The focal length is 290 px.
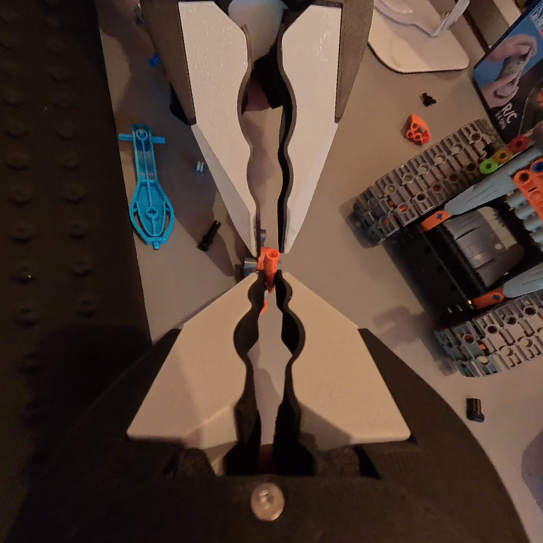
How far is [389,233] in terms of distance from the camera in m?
0.214

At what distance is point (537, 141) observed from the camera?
0.503 feet

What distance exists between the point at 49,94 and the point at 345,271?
0.220 meters

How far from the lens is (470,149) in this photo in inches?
8.11

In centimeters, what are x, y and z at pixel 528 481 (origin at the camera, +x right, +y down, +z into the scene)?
(18.9, 15.5, 19.7)

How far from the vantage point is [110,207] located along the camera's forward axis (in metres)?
0.171

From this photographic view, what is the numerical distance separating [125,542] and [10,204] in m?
0.173

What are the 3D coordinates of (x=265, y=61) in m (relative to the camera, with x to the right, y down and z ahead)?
(-0.003, -0.102, 0.156)

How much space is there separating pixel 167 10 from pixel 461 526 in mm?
176

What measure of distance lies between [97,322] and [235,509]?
0.127 m

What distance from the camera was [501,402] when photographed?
0.714 ft

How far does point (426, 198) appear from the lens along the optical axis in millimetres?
206

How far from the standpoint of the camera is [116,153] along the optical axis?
195 mm

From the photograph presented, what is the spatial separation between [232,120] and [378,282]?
0.159 metres

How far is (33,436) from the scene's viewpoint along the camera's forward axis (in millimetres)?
115

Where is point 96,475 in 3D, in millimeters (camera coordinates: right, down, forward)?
(-34, 40, 52)

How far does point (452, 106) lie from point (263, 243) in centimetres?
32.3

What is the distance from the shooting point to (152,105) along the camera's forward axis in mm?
231
